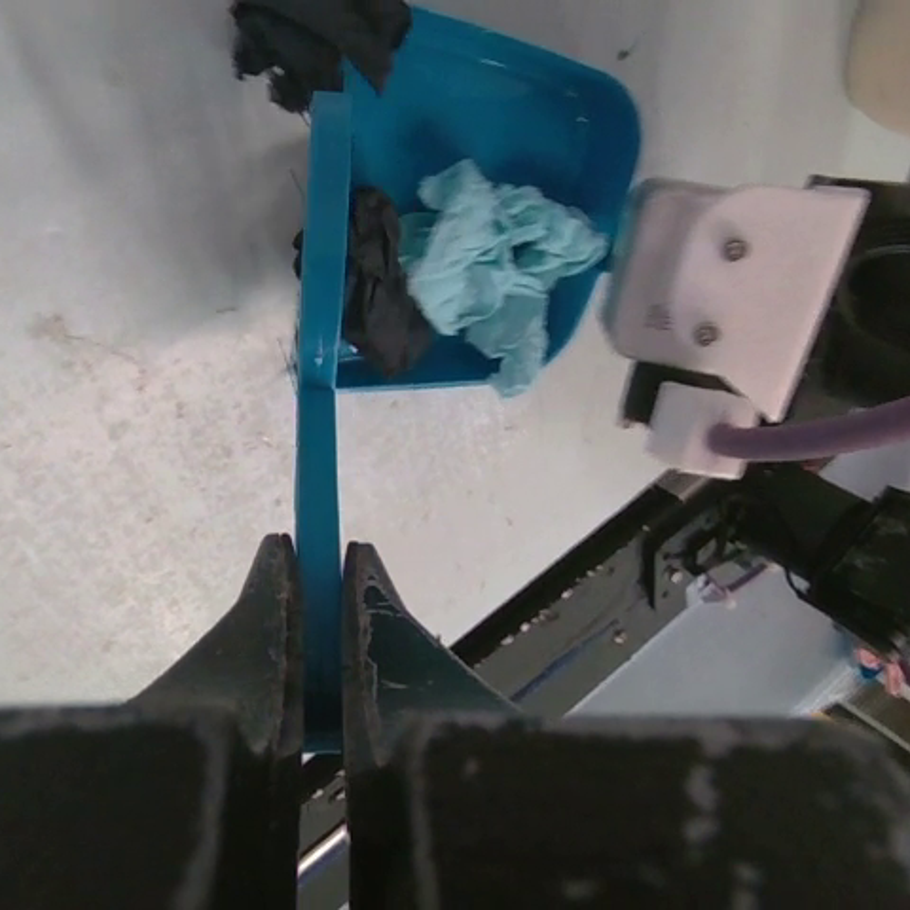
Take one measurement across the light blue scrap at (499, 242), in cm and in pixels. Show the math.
Real size: about 5.7 cm
Edges: (448, 334), (529, 188)
Apparent size = sqrt((529 - 448)^2 + (334 - 188)^2) = 167 px
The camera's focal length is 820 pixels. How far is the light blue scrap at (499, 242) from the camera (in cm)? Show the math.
Depth = focal length * real size / apparent size = 820 * 5.7 / 167 = 28.0 cm
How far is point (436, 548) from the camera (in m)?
0.391
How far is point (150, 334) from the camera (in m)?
0.255
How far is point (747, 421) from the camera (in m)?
0.189
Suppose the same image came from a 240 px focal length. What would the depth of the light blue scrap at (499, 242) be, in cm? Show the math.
Depth = focal length * real size / apparent size = 240 * 5.7 / 167 = 8.2 cm
